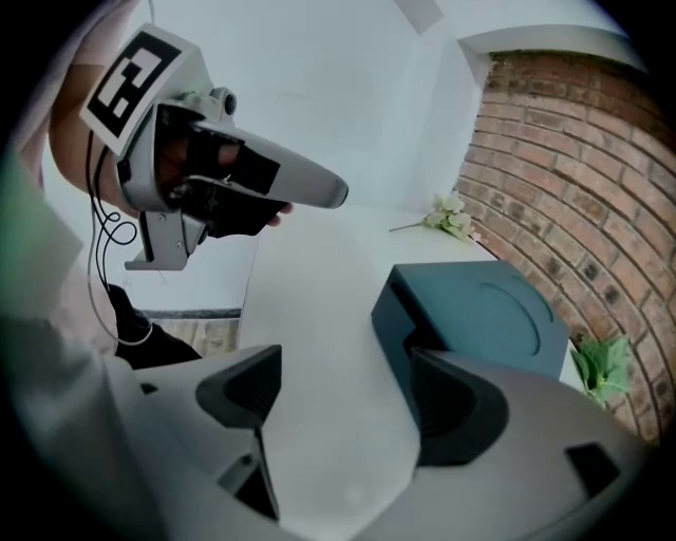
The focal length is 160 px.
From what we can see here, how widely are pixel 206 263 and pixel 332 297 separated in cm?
75.3

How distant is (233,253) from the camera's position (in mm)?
600

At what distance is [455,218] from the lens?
38.2cm

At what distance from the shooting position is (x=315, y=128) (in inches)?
13.00

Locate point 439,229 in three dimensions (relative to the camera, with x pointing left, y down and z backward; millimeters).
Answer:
(-287, -121, -422)

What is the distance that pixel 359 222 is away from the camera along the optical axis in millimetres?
354

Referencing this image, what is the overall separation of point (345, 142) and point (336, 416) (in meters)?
0.536

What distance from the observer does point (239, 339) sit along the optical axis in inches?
4.76

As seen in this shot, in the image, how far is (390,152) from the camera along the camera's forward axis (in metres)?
0.397

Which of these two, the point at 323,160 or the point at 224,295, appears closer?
the point at 323,160

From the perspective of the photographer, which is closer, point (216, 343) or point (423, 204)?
point (423, 204)

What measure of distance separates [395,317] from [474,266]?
4.62 inches

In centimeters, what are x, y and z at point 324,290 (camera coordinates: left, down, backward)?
(2.2, 2.3, -18.5)

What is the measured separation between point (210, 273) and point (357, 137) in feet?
2.713

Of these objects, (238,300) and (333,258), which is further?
(238,300)

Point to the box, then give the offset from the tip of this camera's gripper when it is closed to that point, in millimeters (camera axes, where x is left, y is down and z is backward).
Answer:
(482, 313), offset (-115, -20, 9)

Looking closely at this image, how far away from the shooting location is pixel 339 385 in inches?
4.36

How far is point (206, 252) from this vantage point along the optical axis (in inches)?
22.27
